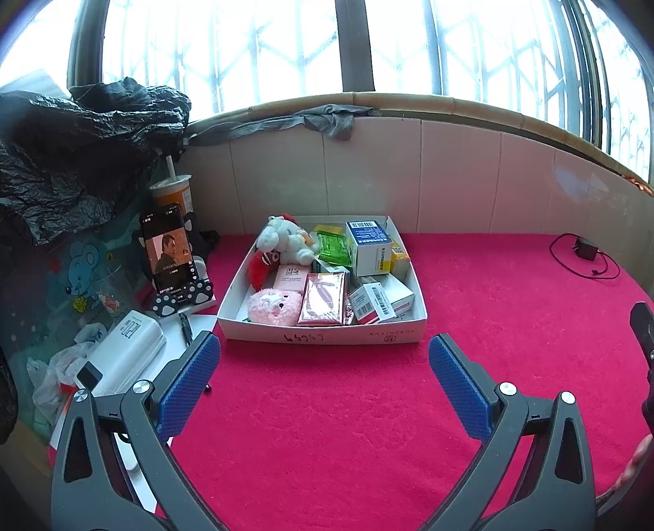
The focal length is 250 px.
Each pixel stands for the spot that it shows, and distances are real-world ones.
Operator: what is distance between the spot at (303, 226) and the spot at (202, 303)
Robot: 26.8 centimeters
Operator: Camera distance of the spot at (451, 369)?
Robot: 8.2 centimeters
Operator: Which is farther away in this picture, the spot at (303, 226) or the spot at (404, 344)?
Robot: the spot at (303, 226)
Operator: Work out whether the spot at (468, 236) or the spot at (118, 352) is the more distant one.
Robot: the spot at (468, 236)
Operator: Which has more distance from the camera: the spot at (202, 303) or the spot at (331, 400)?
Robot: the spot at (202, 303)
